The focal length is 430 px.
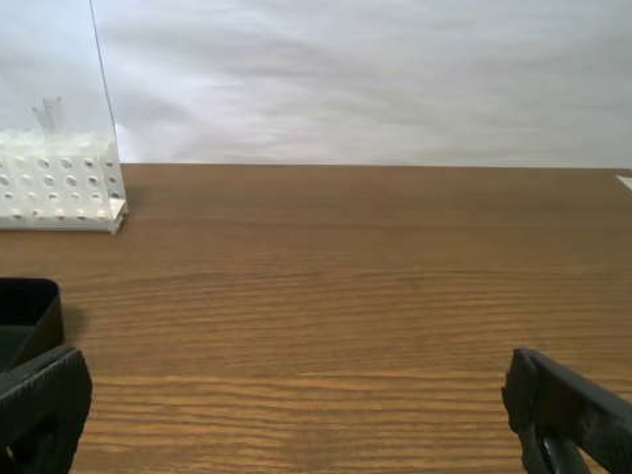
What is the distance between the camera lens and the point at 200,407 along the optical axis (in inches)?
10.98

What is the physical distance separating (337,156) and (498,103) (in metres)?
0.23

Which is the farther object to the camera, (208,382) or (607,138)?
(607,138)

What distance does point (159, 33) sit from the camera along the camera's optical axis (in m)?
0.53

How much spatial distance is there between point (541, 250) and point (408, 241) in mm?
140

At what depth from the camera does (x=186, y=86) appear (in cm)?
56.4

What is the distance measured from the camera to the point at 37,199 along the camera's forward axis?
16.26 inches

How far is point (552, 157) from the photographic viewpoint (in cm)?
65.9

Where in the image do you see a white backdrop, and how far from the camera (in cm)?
[404,79], 58.1 cm

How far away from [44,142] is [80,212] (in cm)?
7.8

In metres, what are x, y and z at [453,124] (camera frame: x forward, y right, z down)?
(0.619, 0.193, -0.159)

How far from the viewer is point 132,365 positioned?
0.996 feet

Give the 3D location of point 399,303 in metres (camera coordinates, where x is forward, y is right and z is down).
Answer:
(0.382, 0.073, 0.059)

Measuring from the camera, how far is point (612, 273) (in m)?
0.44

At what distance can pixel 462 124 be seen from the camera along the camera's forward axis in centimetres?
62.0

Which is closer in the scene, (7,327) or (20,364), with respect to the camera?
(20,364)

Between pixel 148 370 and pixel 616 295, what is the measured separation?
0.41 meters

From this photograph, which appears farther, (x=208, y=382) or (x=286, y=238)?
(x=286, y=238)
